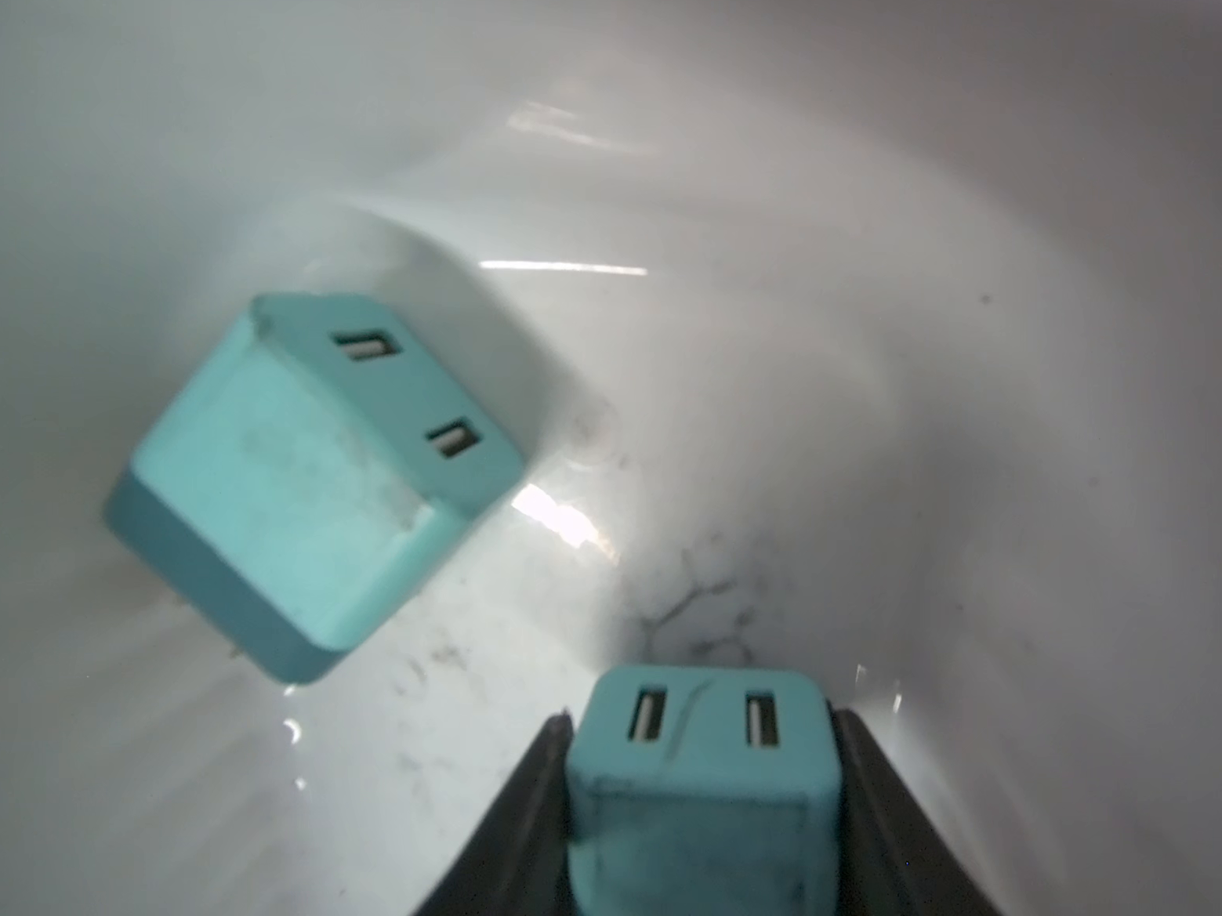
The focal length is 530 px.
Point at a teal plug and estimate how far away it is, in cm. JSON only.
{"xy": [705, 776], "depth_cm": 6.9}
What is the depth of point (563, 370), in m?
0.085
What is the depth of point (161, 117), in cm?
6.9
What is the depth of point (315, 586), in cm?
7.2
